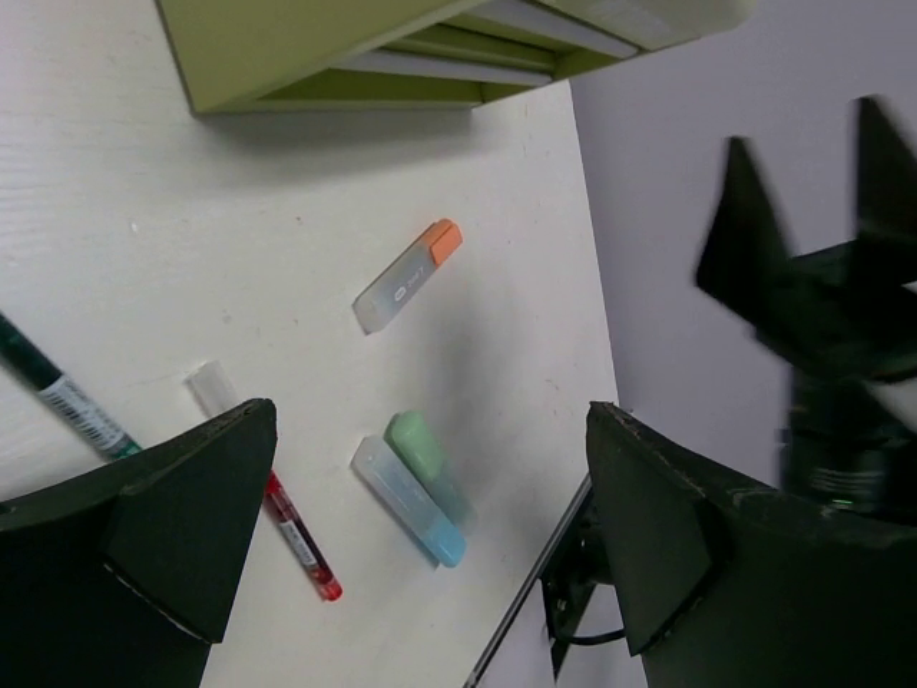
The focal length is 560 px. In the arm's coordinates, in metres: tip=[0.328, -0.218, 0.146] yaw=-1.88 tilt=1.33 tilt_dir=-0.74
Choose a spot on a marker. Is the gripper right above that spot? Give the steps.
Marker: at (30, 364)
Where the gripper would land: (143, 425)
Gap right in the image ≈ -0.043 m
Gap up in the image ≈ 0.017 m
Image right, in the arm's axes = (cos(yaw), sin(yaw)) = (cos(-1.88), sin(-1.88)) = (-0.304, -0.953)
Image up, in the arm's axes = (-sin(yaw), cos(yaw)) = (0.953, -0.304)
Move = gap right * image right + gap up * image up = -0.043 * (-0.304, -0.953) + 0.017 * (0.953, -0.304) = (0.029, 0.036) m
Target = tip + move = (0.328, -0.218) + (0.029, 0.036) = (0.357, -0.182) m
Length of the move = sqrt(0.029^2 + 0.036^2) = 0.046 m
Lined up (within 0.02 m)? 0.046 >= 0.02, so no
